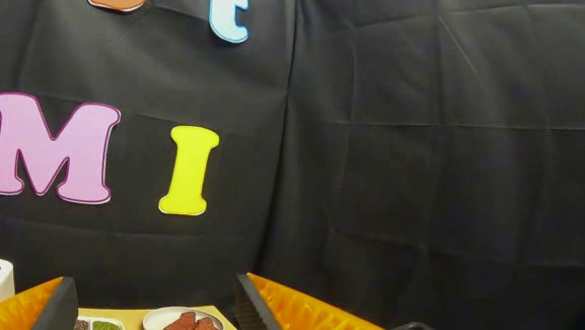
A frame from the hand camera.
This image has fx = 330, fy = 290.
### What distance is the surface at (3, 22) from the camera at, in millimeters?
530 millimeters

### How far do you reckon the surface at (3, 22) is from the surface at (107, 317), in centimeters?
96.5 centimeters

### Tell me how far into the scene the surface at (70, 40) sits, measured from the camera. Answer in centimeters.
67.6 centimeters

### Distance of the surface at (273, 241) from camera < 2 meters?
Yes

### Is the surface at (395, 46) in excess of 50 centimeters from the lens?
Yes

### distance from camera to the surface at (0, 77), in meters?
0.552 meters

